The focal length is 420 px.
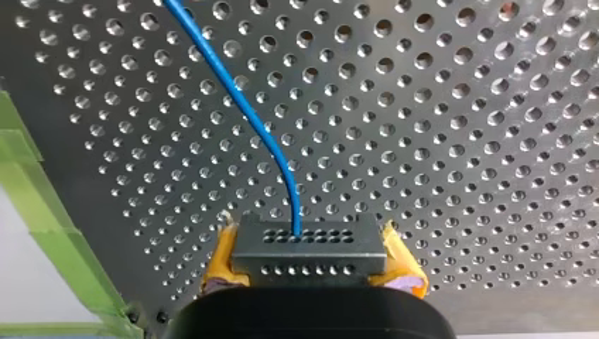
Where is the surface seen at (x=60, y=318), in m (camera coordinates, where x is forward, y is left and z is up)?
(0.425, 0.240, -0.137)

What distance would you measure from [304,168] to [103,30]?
5.47 inches

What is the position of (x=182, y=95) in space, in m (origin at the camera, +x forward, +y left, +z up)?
(0.252, 0.070, 0.051)

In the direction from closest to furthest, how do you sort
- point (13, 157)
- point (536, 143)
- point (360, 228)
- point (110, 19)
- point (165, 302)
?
point (360, 228) → point (110, 19) → point (536, 143) → point (13, 157) → point (165, 302)

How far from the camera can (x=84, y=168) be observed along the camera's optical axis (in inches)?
11.51

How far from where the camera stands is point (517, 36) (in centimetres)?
21.5

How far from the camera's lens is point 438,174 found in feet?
0.89

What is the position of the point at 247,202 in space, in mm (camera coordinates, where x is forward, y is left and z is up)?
(299, 38, -15)

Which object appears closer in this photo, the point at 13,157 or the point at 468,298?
the point at 13,157

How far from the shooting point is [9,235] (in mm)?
345

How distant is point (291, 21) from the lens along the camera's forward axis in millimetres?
219

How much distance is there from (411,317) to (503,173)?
0.717 feet

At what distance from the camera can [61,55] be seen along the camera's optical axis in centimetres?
24.1

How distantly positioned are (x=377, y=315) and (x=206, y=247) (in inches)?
10.71

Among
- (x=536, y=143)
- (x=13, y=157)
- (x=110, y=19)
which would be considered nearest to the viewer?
(x=110, y=19)

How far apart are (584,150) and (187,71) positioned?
237 millimetres

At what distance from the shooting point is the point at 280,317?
77 mm

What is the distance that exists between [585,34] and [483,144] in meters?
0.07

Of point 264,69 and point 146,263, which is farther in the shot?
point 146,263

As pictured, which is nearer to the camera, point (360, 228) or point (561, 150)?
point (360, 228)

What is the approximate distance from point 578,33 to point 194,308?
226mm

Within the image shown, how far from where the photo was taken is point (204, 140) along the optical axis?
0.27 meters

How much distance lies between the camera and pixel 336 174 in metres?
0.28
